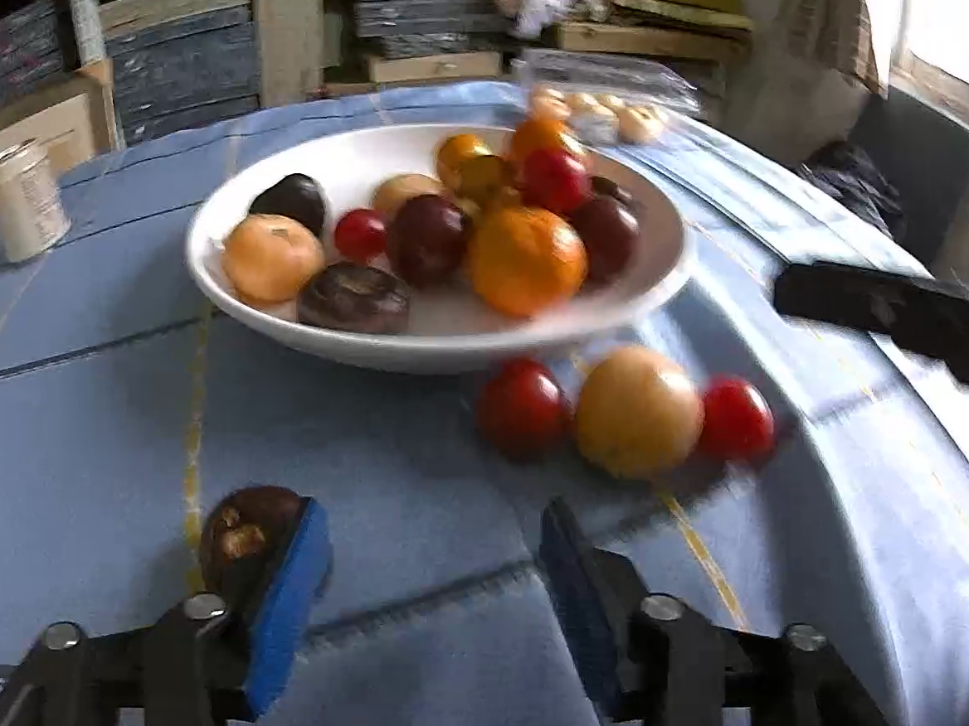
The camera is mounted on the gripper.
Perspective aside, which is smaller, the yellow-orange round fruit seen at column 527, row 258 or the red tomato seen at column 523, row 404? the red tomato
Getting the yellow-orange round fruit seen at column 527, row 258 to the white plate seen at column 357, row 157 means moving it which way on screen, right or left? left
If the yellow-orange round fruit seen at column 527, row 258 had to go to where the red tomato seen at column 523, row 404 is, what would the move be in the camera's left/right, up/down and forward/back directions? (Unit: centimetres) 0.7 cm left, 5.4 cm down, 3.0 cm back
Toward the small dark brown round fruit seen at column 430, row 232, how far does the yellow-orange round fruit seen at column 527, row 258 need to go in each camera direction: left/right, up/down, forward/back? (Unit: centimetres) 3.7 cm left, 1.5 cm up, 1.9 cm forward
